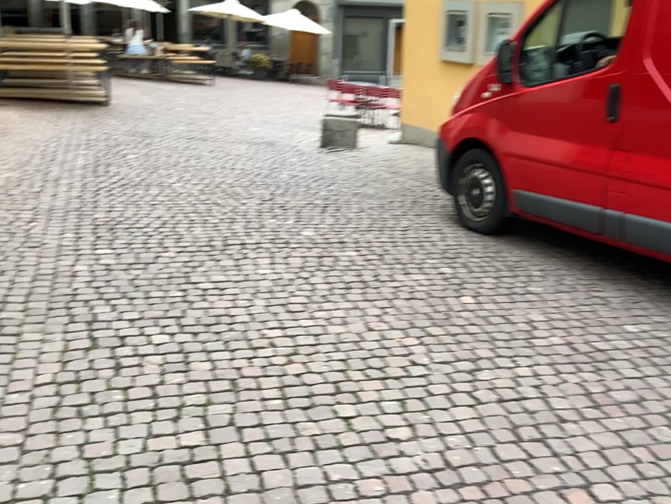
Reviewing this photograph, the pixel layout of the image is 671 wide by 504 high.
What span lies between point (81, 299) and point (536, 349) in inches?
94.1

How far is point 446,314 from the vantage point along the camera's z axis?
4384mm

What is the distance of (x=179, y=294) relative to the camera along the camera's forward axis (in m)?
4.54

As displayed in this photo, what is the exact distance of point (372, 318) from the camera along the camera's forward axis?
14.1 ft

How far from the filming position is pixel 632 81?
4.54m

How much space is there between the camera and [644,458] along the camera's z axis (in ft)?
9.72

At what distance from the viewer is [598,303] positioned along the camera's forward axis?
183 inches

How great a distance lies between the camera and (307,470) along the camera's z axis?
283 cm

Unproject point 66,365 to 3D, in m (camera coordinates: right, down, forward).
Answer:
(-1.18, 0.50, 3.65)

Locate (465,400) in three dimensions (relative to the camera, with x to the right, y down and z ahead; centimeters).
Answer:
(54, 62, 340)

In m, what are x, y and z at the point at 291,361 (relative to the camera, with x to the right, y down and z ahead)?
(-0.20, 0.50, 3.74)

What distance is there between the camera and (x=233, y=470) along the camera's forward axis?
2813 millimetres

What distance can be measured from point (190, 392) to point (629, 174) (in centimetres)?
271

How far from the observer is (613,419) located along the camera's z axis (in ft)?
10.7

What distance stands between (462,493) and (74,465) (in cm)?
132
